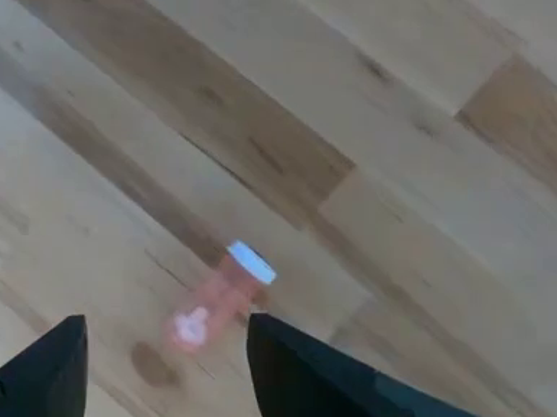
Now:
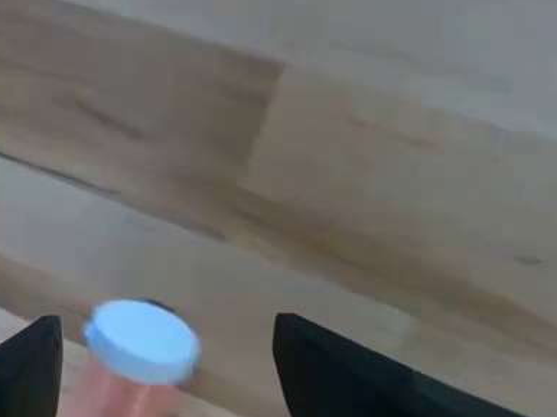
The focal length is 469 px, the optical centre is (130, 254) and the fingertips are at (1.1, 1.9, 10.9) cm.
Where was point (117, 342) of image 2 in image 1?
[234, 257]
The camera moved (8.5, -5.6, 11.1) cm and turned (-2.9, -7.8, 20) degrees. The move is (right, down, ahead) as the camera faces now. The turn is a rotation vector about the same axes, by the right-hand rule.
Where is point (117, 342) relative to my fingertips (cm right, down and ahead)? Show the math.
In image 1: (234, 257)
Lens distortion: small
With the camera's turn undone = (234, 257) rotated by (2.9, 7.8, -20) degrees = (293, 185)
Parallax in x = 293 - 117 = 176 px
Pixels from centre = 293 - 130 = 163 px
Depth = (focal length · move right - pixels from centre · move ahead) / parallax = (469 · 8.5 - 163 · 11.1) / 176 = (3986.5 - 1809.3) / 176 = 2177.2 / 176 = 12.4 cm
Right of the camera = (x - centre x) · depth / focal length = (117 - 130) · 12.4 / 469 = -0.3 cm
Down from the camera = (y - centre y) · depth / focal length = (342 - 254) · 12.4 / 469 = 2.3 cm
Offset = (right, down, depth) - fingertips = (-0.3, 2.3, 12.4) - (1.1, 1.9, 10.9) = (-1.4, 0.4, 1.5) cm
Would the fingertips close on that exact spot? maybe
